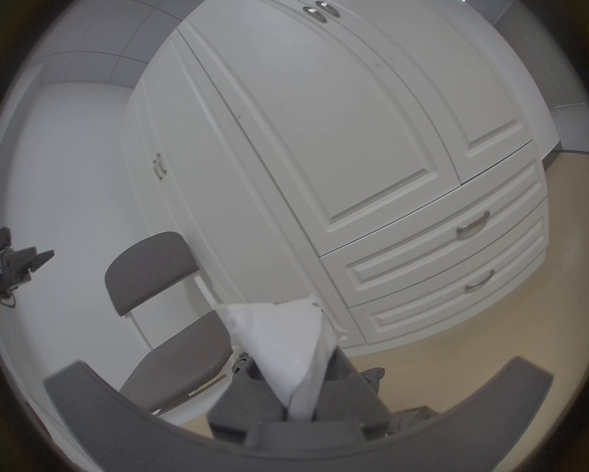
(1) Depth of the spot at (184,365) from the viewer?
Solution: The depth is 21.6 centimetres.
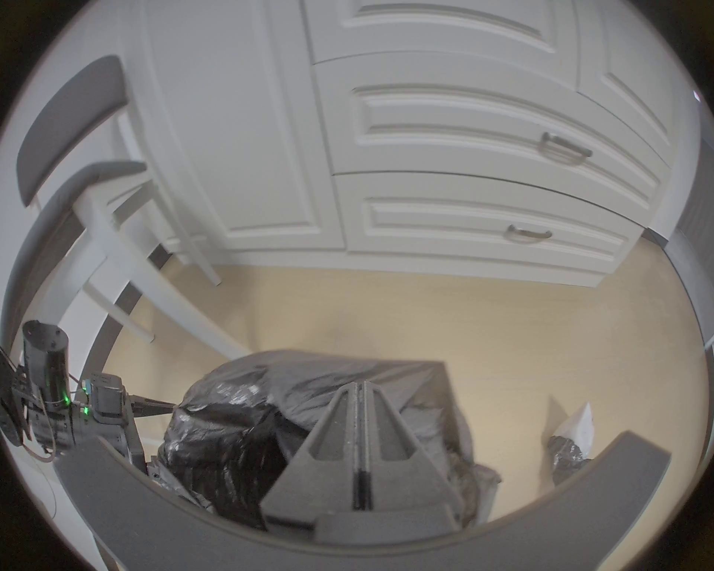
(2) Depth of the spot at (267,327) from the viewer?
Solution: The depth is 44.3 centimetres.
